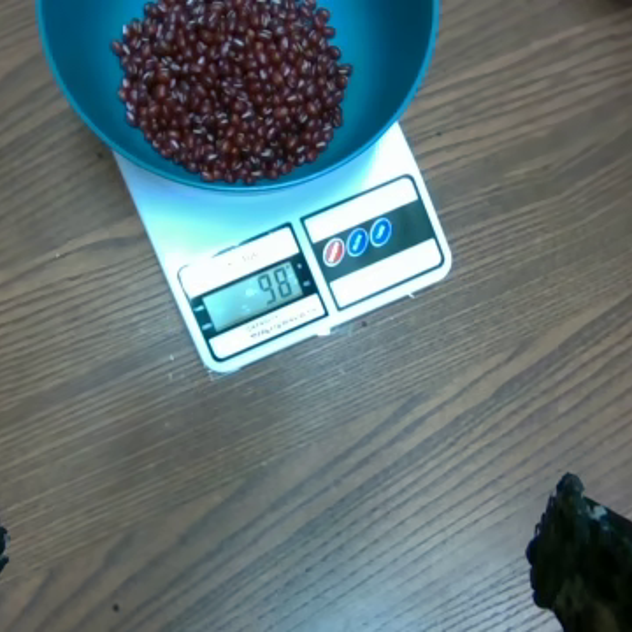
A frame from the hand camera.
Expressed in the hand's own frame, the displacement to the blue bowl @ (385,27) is 5.3 centimeters to the right, 7.8 centimeters up and 24.7 centimeters forward.
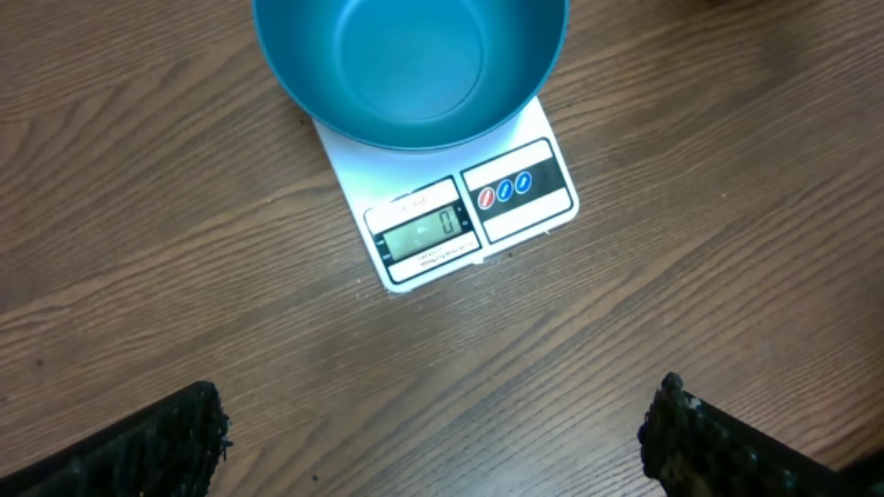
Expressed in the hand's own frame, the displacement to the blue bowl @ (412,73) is 2.2 centimeters to the left, 4.5 centimeters up and 26.1 centimeters forward.
